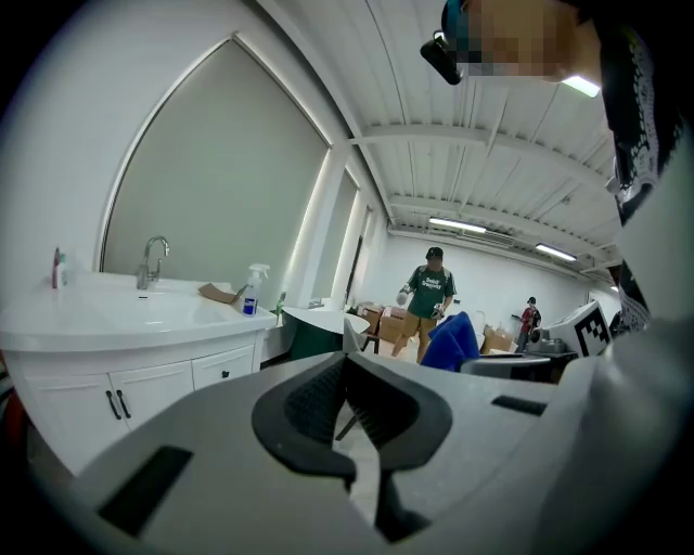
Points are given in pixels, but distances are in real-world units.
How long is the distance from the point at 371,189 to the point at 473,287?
3259 millimetres

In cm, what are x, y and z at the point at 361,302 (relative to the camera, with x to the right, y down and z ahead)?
(36.1, 57.5, 353.5)

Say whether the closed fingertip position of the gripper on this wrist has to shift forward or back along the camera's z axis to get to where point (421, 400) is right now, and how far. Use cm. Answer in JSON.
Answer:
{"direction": "back", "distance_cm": 5.8}

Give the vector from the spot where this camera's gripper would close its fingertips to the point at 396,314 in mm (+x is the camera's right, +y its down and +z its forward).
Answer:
(961, 671, 2870)

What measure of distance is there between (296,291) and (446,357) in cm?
169.9

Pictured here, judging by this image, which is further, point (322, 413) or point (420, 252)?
point (420, 252)

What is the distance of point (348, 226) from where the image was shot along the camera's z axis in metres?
2.78

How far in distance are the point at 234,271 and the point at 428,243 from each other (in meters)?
4.11

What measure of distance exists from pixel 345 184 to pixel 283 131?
1.29 metres

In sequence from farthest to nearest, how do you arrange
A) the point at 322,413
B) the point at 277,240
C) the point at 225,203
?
the point at 277,240, the point at 225,203, the point at 322,413

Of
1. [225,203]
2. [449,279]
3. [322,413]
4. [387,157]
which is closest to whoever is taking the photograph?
[322,413]

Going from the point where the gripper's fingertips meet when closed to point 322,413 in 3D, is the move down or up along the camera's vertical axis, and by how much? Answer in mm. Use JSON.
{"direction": "down", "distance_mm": 23}

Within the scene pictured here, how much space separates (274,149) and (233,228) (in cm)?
77.9

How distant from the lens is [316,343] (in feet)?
4.05

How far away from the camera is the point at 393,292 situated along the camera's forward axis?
13.069ft

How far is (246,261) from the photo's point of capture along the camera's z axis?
1.23 m

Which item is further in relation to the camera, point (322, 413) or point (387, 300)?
point (387, 300)

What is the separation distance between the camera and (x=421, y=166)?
2.14 m

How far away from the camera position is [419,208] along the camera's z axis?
9.962ft

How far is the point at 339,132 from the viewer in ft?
5.38

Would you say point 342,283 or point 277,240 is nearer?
point 277,240

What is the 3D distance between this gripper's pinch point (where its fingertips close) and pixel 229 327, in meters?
0.60

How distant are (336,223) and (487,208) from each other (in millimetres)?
2862

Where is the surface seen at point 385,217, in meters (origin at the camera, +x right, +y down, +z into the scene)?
(1.009, -1.491, 3.899)

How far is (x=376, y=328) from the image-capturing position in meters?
3.03

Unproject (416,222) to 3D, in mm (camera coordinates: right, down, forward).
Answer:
(1841, -1389, 3893)

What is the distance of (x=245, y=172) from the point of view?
99.5 centimetres
